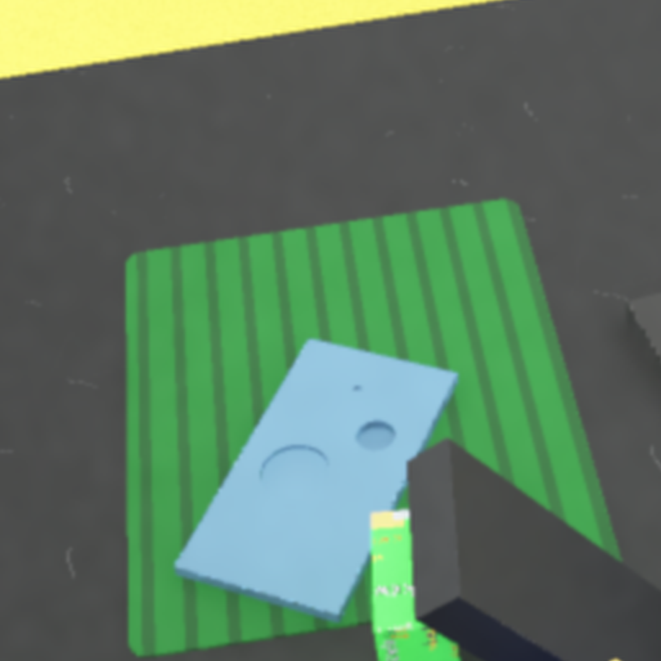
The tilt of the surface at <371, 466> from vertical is 90 deg.
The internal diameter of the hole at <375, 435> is 25 mm.
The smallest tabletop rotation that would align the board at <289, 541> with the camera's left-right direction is 66 deg.
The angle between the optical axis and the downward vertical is 45 deg.
